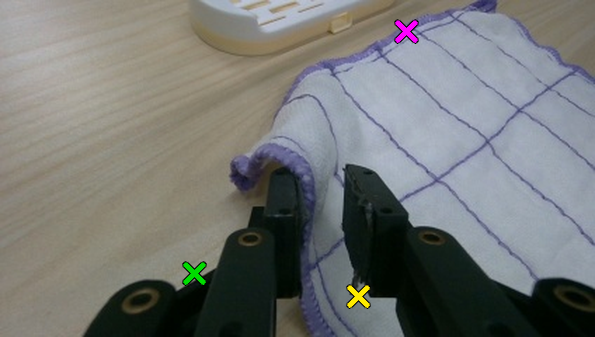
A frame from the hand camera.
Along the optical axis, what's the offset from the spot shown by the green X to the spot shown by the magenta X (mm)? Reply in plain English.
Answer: By about 99 millimeters.
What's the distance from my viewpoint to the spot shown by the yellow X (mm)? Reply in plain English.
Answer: It's roughly 104 millimeters from the lens.
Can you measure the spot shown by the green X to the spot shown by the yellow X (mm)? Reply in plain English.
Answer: It's about 60 millimeters.
